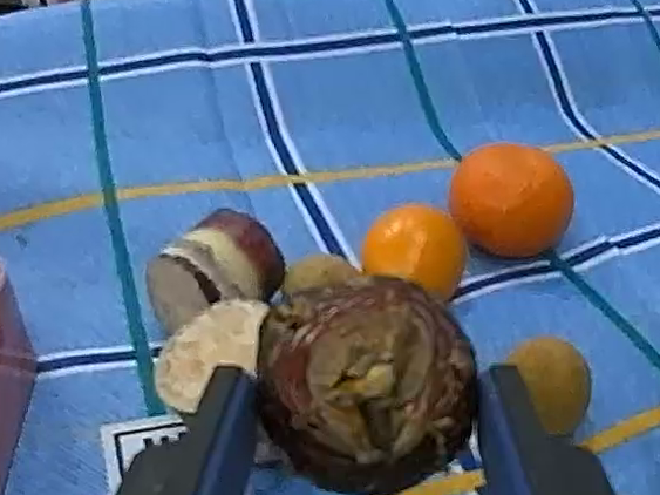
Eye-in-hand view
**Question:** Can I get the width of the brown scaly round fruit at <369, 368>? Tell me briefly.
**Answer:** roughly 4 cm

**Question:** what depth is the brown scaly round fruit at <369, 368> at
Tell me briefly.
**Answer:** Approximately 11 cm.

